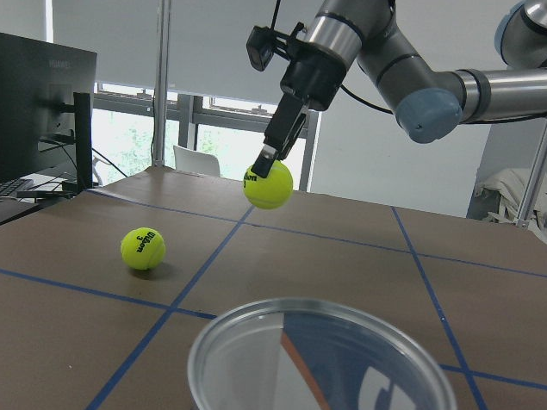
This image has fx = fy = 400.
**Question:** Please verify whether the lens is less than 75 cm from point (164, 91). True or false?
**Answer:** false

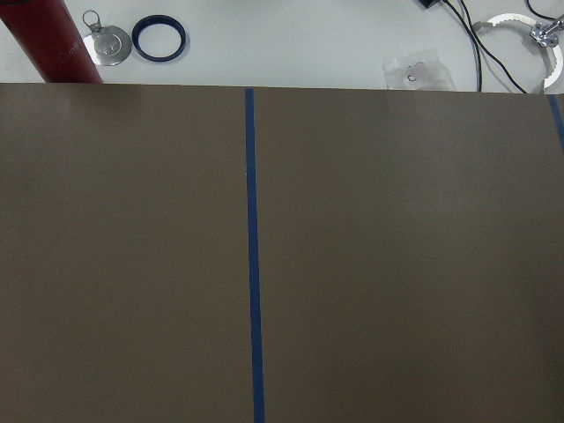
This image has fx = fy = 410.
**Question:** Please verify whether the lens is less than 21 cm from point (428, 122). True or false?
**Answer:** false

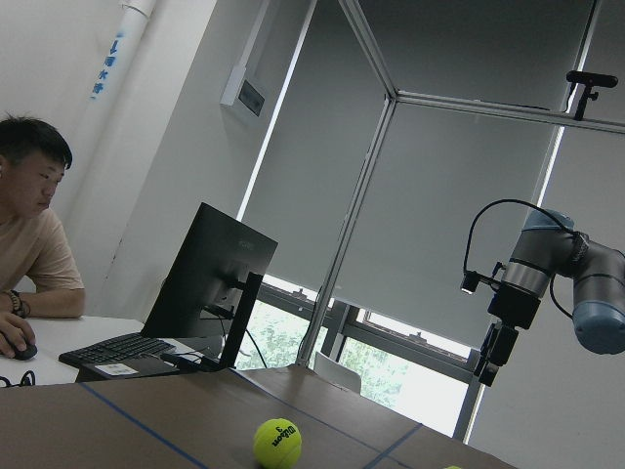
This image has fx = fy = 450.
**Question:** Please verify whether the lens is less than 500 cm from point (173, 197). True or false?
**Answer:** true

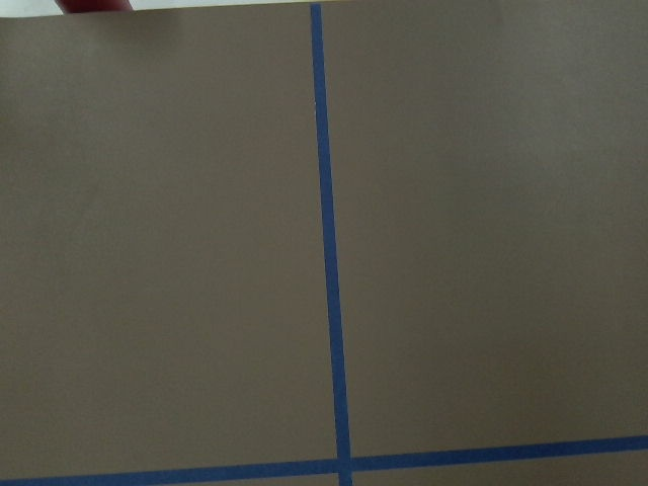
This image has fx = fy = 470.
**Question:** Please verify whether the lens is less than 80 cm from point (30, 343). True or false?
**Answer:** true

